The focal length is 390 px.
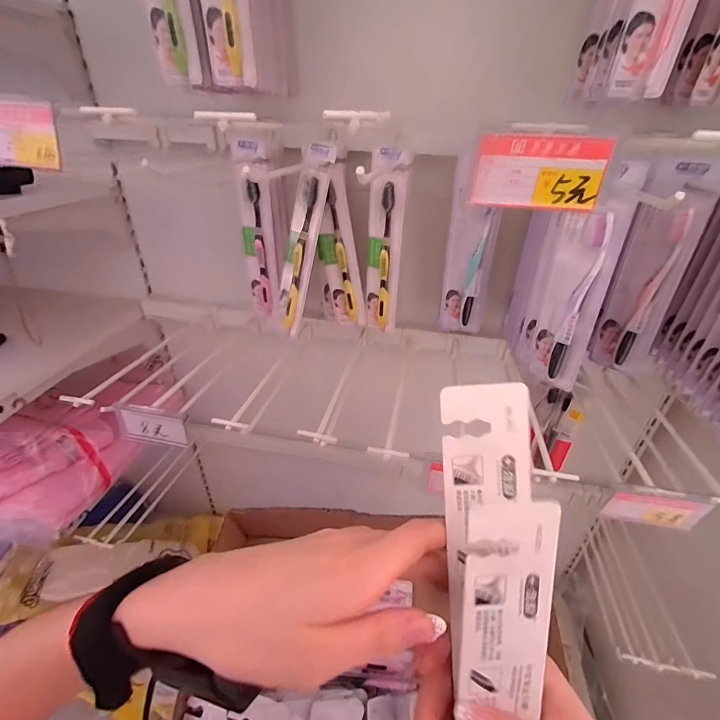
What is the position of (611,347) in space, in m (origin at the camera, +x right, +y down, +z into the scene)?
(0.313, -0.016, 0.489)

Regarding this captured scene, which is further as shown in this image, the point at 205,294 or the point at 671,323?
the point at 205,294

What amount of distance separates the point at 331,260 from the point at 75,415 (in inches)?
21.06

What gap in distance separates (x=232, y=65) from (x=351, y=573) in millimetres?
435

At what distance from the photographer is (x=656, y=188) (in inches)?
15.65

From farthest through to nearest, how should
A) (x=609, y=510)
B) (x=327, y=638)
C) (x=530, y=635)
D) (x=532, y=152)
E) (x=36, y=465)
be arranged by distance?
1. (x=36, y=465)
2. (x=609, y=510)
3. (x=532, y=152)
4. (x=530, y=635)
5. (x=327, y=638)

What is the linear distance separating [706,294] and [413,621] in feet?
1.57

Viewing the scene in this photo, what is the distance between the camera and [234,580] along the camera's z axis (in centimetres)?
17.5

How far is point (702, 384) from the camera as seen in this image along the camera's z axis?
16.60 inches

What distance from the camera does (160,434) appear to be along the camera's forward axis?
16.61 inches

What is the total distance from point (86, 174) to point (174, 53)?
0.29 m

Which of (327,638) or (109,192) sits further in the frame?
(109,192)

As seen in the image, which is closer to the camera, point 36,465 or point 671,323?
point 671,323

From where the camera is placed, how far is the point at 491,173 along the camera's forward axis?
9.04 inches

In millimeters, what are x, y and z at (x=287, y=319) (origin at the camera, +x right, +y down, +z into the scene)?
(-95, -52, 510)

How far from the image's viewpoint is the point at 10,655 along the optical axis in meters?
0.24

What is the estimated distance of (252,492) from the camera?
1.14 meters

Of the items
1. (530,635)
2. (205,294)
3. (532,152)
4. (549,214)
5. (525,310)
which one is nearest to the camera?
(530,635)

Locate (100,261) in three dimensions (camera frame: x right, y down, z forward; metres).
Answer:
(-0.416, -0.158, 0.628)

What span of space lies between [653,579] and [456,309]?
0.71m

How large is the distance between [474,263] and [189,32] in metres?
0.39

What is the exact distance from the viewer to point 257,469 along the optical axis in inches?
44.91

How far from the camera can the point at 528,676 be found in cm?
19.4
